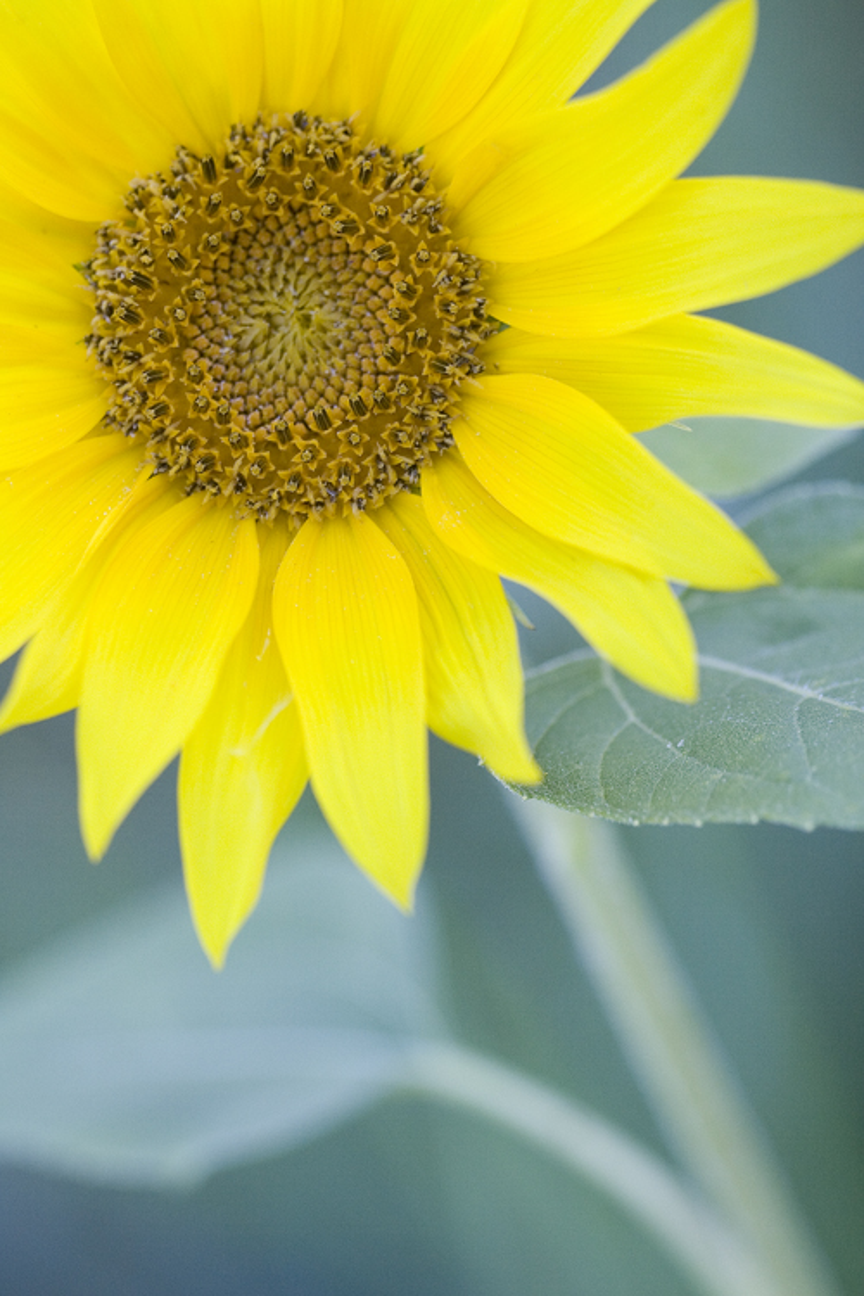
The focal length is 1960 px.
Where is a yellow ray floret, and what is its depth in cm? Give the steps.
Pixel: (241, 769)
Opposite edges: (213, 959), (279, 527)
Size in pixels = √((279 - 213)² + (959 - 527)²) = 437 px
True size ≈ 5.3 cm
Distance = focal length × true size / size in pixels = 1960 × 5.3 / 437 = 23.8 cm
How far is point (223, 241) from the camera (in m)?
0.27
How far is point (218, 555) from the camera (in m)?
0.26
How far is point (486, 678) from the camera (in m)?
0.23
